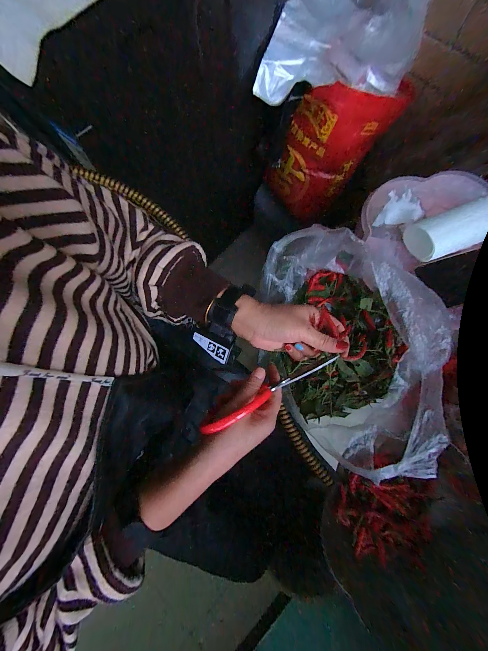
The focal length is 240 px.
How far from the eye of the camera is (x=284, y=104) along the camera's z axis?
57.8 centimetres

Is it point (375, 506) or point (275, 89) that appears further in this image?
point (275, 89)

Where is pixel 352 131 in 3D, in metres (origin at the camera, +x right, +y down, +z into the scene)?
(0.259, -0.460, 0.572)

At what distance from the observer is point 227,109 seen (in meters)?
0.59

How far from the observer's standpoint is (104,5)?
30.4 centimetres

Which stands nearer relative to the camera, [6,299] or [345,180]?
[6,299]

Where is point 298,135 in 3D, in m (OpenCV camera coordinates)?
(0.141, -0.486, 0.617)

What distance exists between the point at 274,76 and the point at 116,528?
2.824ft

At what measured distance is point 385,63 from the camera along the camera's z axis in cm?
50.5

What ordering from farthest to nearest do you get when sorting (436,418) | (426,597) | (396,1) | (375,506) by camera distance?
(396,1) → (375,506) → (426,597) → (436,418)

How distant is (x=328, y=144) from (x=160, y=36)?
0.43 metres

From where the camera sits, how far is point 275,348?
1.094 ft

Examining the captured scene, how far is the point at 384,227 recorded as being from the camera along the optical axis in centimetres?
39.1

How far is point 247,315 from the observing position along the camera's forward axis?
30.1 cm

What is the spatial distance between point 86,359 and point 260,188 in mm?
760

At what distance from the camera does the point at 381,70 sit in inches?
20.03

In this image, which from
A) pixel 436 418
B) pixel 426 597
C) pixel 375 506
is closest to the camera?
pixel 436 418

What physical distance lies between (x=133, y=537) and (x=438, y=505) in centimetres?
38.0

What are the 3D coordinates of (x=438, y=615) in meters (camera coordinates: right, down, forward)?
(0.202, 0.300, 0.250)

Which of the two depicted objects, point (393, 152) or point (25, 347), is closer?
point (25, 347)

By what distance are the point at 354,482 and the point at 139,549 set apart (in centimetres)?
29.1

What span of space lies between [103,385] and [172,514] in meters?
0.17

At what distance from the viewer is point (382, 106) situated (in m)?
0.53
